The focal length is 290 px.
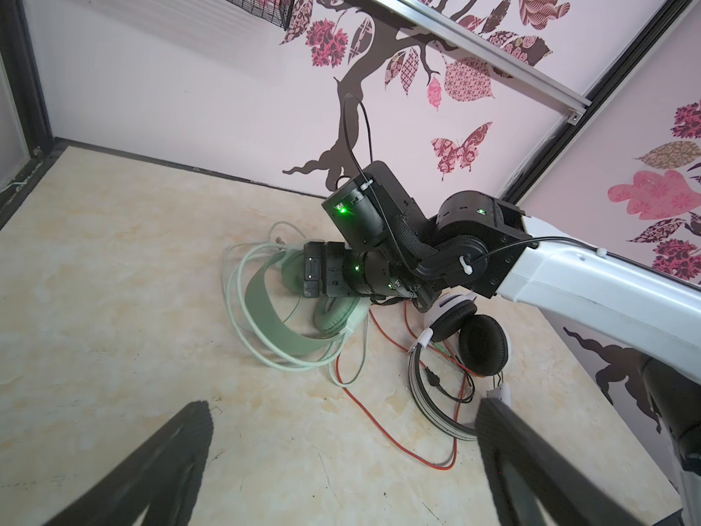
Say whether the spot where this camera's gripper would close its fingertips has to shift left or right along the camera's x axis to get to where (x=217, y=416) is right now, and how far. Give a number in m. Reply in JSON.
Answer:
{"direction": "left", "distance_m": 0.155}

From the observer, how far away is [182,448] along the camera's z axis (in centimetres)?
8.4

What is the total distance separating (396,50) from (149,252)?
0.605 m

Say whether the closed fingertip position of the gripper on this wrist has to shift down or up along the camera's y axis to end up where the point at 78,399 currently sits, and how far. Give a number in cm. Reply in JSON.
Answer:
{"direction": "down", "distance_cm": 8.8}

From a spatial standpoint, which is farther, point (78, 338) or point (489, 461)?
point (78, 338)

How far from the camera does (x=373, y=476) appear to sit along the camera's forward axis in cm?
38.2

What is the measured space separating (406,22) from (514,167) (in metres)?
0.571

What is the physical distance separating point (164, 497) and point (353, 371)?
1.328 feet

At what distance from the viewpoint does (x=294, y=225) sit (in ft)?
2.115

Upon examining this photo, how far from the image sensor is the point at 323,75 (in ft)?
2.006

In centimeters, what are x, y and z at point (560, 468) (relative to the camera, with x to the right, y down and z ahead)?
(4.5, 4.1, 6.7)

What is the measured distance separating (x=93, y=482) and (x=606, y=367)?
3.242ft

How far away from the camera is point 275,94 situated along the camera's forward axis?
60.9 centimetres

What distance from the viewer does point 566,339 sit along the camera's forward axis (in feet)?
2.731

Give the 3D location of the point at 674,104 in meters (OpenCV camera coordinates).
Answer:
(0.729, -0.333, 0.669)

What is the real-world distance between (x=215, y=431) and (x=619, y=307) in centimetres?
40.6

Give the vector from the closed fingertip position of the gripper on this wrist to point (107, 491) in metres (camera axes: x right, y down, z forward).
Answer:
(-0.047, -0.002, -0.035)

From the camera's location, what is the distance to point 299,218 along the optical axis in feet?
2.191

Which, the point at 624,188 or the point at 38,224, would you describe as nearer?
the point at 38,224

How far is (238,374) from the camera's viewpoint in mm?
393

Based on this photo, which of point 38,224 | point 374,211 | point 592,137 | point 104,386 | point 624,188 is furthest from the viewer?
point 592,137

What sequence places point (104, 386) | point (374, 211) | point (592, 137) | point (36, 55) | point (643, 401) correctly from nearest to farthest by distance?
point (374, 211) < point (104, 386) < point (36, 55) < point (643, 401) < point (592, 137)

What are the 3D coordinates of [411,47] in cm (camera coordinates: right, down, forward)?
(13.1, -43.4, 61.9)

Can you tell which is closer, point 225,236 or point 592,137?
point 225,236

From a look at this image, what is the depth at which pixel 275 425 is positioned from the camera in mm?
372

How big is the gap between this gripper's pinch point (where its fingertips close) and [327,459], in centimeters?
33.1

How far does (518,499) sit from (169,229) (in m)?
0.564
